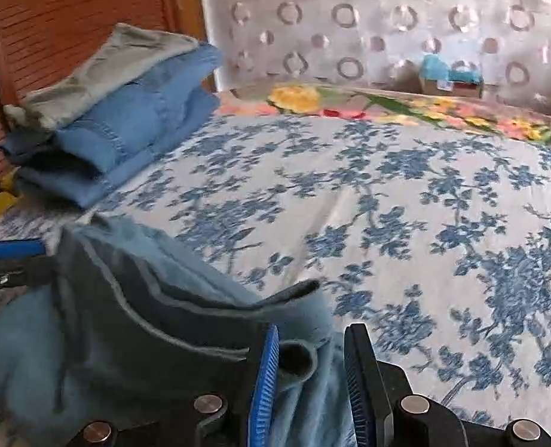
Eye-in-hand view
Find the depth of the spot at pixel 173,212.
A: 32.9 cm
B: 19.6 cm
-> A
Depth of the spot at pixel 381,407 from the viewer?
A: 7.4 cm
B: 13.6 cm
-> A
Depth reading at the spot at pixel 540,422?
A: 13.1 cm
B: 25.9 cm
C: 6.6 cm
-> A
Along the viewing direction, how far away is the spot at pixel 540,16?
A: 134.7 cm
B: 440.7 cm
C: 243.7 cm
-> A
